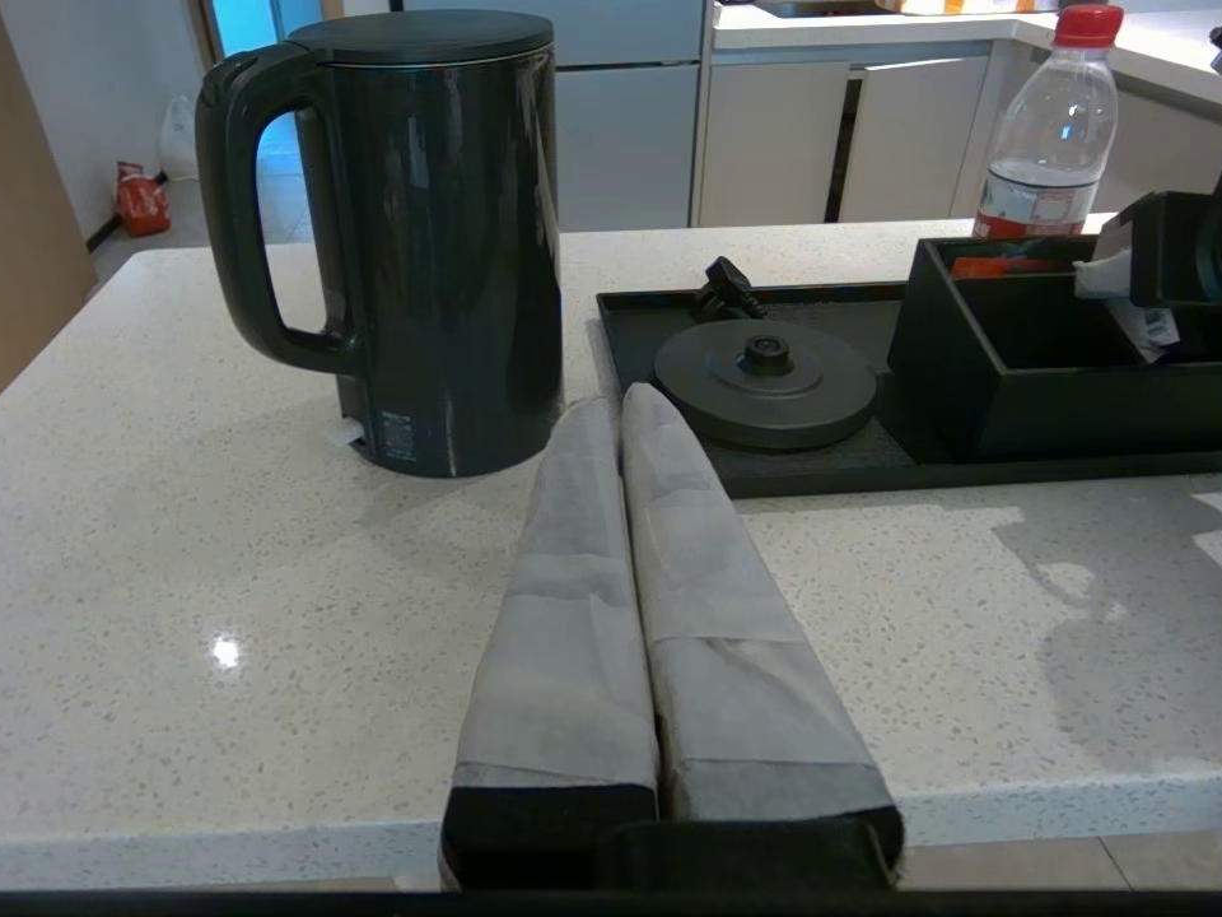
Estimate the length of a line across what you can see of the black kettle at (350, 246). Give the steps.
Real size ≈ 17.5 cm
Opposite edges: (211, 250), (558, 241)
Size in the image = √((558 − 211)² + (250 − 241)²) = 347 px
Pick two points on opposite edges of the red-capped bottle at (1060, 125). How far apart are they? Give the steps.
Real size ≈ 6.5 cm
Opposite edges: (1006, 108), (1113, 143)
Size in the image = √((1113 − 1006)² + (143 − 108)²) = 113 px
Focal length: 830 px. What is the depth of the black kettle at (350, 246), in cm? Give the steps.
Distance from the camera = focal length × real size / size in the image = 830 × 17.5 / 347 = 41.9 cm
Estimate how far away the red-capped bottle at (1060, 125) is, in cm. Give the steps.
Distance from the camera = focal length × real size / size in the image = 830 × 6.5 / 113 = 47.7 cm
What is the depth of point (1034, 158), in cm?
50.5
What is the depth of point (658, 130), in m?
1.824
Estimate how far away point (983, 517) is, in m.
0.443
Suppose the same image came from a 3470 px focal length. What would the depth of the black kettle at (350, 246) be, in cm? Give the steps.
Distance from the camera = focal length × real size / size in the image = 3470 × 17.5 / 347 = 175.0 cm
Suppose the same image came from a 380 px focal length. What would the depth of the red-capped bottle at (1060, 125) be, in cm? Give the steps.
Distance from the camera = focal length × real size / size in the image = 380 × 6.5 / 113 = 21.9 cm
